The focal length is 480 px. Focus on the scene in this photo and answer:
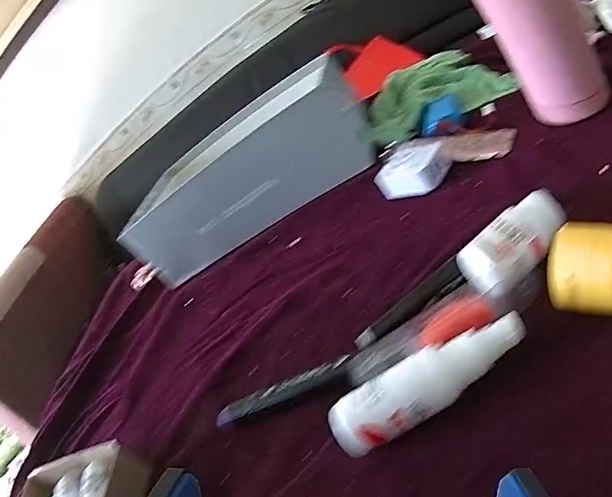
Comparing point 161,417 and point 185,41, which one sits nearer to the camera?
point 161,417

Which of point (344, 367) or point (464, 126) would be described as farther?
point (464, 126)

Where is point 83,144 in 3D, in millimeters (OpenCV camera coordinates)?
(-912, -468, 1792)

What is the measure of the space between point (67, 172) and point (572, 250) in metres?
2.064

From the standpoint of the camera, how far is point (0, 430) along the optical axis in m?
1.967

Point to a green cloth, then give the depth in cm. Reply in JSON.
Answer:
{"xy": [425, 90], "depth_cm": 45.8}

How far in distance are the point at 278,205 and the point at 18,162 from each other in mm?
1886

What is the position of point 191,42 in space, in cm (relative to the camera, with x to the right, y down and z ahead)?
(-41.1, -75.1, 156.6)

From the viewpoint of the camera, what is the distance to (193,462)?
0.976 feet

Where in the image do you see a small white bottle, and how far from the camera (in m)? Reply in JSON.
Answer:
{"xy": [514, 237], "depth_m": 0.218}

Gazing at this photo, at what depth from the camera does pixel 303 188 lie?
0.457m

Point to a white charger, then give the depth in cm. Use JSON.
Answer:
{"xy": [409, 171], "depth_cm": 34.9}

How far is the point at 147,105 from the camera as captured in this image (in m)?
1.698

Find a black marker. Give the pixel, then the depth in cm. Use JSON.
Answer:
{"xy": [286, 392], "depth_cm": 27.9}

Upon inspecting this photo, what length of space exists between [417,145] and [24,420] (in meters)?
1.431

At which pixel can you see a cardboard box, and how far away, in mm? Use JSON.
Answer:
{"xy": [112, 465], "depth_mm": 303}

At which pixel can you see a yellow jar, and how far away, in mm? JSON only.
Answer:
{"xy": [593, 268], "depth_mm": 167}

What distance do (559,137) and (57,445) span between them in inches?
23.54

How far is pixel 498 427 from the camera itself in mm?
180

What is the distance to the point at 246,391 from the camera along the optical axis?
1.038ft

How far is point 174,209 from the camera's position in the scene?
0.481 meters

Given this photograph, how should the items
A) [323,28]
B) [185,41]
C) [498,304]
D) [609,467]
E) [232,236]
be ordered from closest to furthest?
1. [609,467]
2. [498,304]
3. [232,236]
4. [323,28]
5. [185,41]

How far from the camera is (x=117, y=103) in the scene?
1.698 m
